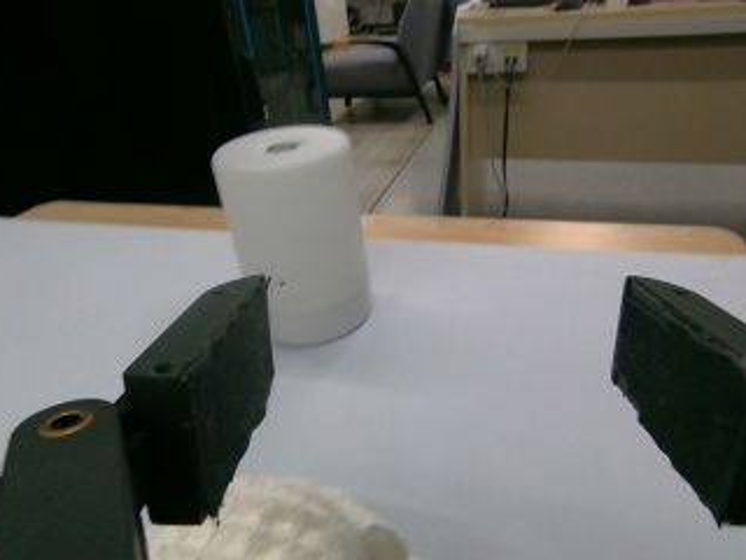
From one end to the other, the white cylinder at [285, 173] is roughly 13.5 centimeters.
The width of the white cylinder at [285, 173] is 7.8 centimeters.
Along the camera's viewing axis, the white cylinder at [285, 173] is 27.2 centimeters out.
